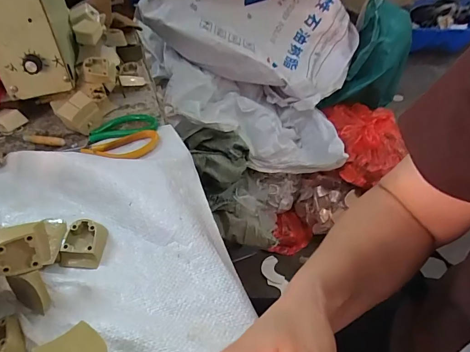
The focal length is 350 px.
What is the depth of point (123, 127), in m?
0.521
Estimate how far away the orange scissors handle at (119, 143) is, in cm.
48.6
